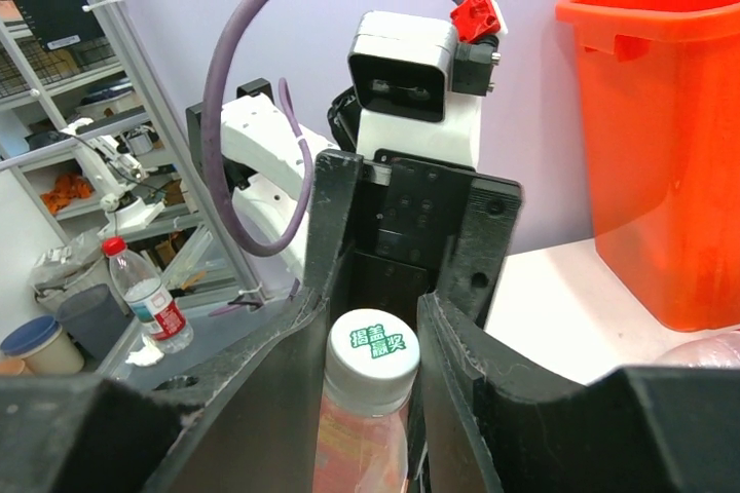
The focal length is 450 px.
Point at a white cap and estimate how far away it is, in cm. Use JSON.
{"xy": [371, 356], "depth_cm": 13.2}
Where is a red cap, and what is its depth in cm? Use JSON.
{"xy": [114, 247], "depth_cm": 70.3}
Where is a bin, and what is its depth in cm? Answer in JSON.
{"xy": [698, 69], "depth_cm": 37.5}
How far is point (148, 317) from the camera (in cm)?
74.9
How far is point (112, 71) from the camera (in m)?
2.736
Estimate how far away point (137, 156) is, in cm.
92.8
